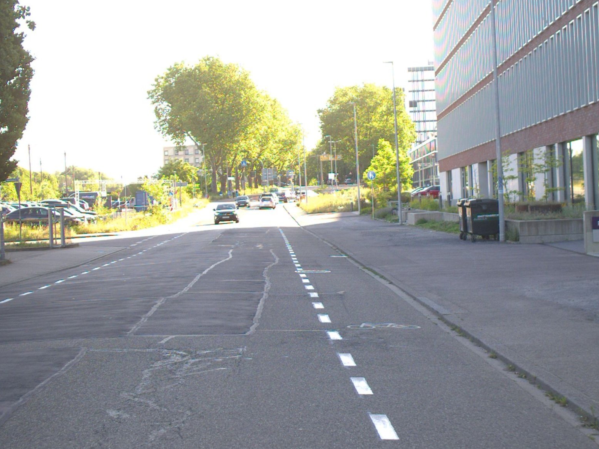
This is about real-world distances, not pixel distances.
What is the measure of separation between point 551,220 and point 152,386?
94.7 feet

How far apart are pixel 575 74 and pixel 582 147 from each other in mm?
2632

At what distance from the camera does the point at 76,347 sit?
13.9 m

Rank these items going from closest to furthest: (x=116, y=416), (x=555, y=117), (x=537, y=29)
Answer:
(x=116, y=416) → (x=555, y=117) → (x=537, y=29)

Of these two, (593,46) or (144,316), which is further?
(593,46)

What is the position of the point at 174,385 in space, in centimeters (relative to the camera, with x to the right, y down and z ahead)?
(-103, 131, 1089)

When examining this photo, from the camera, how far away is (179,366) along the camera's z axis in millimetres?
12271

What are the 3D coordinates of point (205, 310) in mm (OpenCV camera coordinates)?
(-1264, 1150, 17782)

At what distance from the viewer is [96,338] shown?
14737mm

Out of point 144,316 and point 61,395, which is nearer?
point 61,395

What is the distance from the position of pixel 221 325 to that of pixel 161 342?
186 centimetres

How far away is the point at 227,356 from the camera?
13145 millimetres

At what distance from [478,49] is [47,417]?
70947 mm

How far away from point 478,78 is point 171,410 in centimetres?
7102

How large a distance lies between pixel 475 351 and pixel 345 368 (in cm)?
193

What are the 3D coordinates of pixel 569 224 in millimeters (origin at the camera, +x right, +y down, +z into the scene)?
(7796, -8, 38427)

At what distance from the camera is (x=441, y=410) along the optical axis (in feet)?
31.7

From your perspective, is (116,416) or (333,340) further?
(333,340)

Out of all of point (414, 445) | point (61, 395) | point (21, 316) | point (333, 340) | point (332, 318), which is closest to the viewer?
point (414, 445)

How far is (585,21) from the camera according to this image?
146 feet

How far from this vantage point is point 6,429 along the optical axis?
29.1 ft

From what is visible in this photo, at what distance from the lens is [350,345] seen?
1389cm

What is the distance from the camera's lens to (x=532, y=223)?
3846cm
